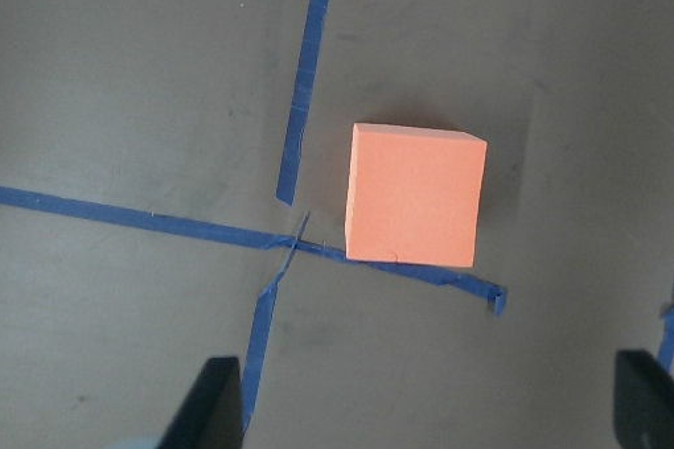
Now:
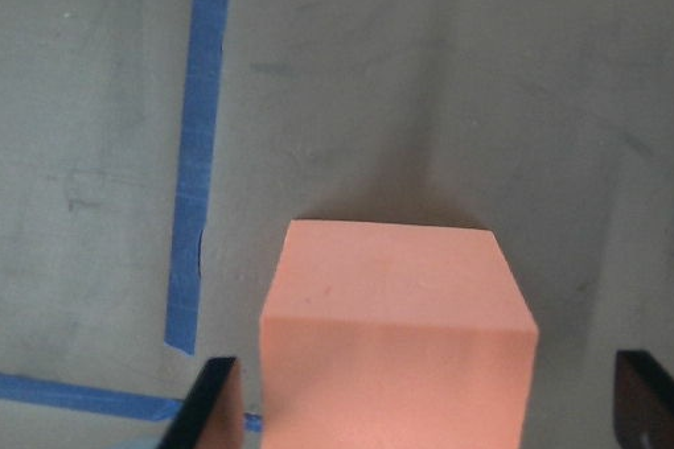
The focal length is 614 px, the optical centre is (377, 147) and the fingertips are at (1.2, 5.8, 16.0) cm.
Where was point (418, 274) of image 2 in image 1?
[428, 135]
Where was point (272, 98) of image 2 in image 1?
[348, 54]
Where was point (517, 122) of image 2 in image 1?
[477, 71]
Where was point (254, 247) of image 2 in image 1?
[332, 140]
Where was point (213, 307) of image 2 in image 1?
[306, 176]
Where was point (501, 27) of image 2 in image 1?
[469, 19]
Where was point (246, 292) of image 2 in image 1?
[326, 167]
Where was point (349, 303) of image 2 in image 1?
[397, 134]
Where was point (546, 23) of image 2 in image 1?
[492, 18]
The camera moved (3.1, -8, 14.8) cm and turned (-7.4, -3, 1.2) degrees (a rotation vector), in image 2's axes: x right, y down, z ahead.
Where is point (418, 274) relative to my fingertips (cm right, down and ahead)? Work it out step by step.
In image 1: (428, 135)
Lens distortion: small
Without the rotation = (428, 135) rotated by (7.4, 3, -1.2) degrees = (460, 53)
Shift in y = 53 − 274 = -221 px
Pixels from centre = 53 − 147 = -94 px
Depth = (focal length × move down − pixels from centre × move ahead) / shift = (614 × (-8) − (-94) × 14.8) / (-221) = (-4912 − (-1391.2)) / (-221) = -3520.8 / (-221) = 15.9 cm
Right of the camera = (x − centre x) × depth / focal length = (418 − 377) × 15.9 / 614 = 1.1 cm
Down from the camera = (y − centre y) × depth / focal length = (274 − 147) × 15.9 / 614 = 3.3 cm
Offset = (right, down, depth) − fingertips = (1.1, 3.3, 15.9) − (1.2, 5.8, 16.0) = (-0.1, -2.5, -0.1) cm
Between the fingers? no
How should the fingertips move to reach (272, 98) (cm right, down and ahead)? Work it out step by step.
In image 1: (348, 54)
Lens distortion: small
Without the rotation = (348, 54) rotated by (7.4, 3, -1.2) degrees = (377, -29)
Shift in y = -29 − 98 = -127 px
Pixels from centre = -29 − 147 = -176 px
Depth = (focal length × move down − pixels from centre × move ahead) / shift = (614 × (-8) − (-176) × 14.8) / (-127) = (-4912 − (-2604.8)) / (-127) = -2307.2 / (-127) = 18.2 cm
Right of the camera = (x − centre x) × depth / focal length = (272 − 377) × 18.2 / 614 = -3.1 cm
Down from the camera = (y − centre y) × depth / focal length = (98 − 147) × 18.2 / 614 = -1.5 cm
Offset = (right, down, depth) − fingertips = (-3.1, -1.5, 18.2) − (1.2, 5.8, 16.0) = (-4.3, -7.3, 2.2) cm
Between the fingers? no
